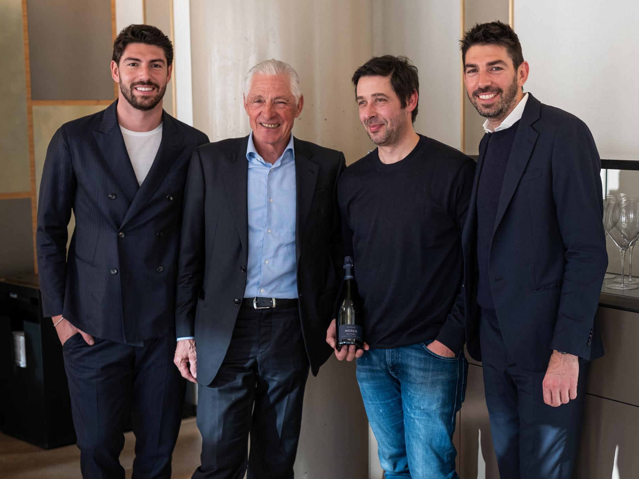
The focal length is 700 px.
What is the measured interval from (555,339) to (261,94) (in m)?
1.30

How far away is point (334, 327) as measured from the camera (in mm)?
2588

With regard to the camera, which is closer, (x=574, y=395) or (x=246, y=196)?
(x=574, y=395)

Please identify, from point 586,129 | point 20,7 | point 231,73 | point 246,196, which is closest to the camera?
point 586,129

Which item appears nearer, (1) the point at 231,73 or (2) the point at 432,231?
(2) the point at 432,231

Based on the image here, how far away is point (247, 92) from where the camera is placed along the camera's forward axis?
255 cm

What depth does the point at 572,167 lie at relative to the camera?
2.00 m

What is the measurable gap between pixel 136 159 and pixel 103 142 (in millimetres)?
134

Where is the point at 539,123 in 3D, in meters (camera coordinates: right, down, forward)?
(0.66, -0.35, 2.10)

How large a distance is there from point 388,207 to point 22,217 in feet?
9.67

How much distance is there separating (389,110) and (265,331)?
2.94 feet

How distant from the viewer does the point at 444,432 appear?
94.8 inches

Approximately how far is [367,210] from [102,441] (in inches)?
52.3

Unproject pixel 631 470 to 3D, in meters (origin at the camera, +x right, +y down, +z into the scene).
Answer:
(1.04, 0.77, 2.32)

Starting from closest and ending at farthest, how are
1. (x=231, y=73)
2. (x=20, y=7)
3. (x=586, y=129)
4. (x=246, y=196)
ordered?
(x=586, y=129)
(x=246, y=196)
(x=231, y=73)
(x=20, y=7)

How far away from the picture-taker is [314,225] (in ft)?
8.38

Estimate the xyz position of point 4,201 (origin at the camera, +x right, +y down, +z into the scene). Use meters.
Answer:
(-1.98, -0.24, 4.39)

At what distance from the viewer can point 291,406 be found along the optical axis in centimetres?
262

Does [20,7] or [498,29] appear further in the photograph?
[20,7]

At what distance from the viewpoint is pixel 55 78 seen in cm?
442

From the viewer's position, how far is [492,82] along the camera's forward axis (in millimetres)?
2176

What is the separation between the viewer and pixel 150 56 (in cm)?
254

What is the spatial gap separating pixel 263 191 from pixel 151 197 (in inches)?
16.0
